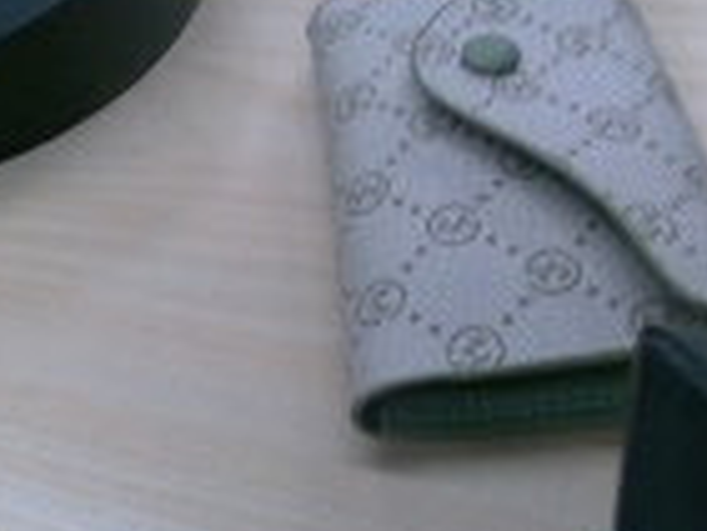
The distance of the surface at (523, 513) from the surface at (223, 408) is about 5 centimetres.
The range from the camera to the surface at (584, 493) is 17 centimetres.
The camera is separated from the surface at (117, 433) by 19 centimetres.
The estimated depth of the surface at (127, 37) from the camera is 24 centimetres.
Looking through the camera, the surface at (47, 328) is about 20 centimetres away.
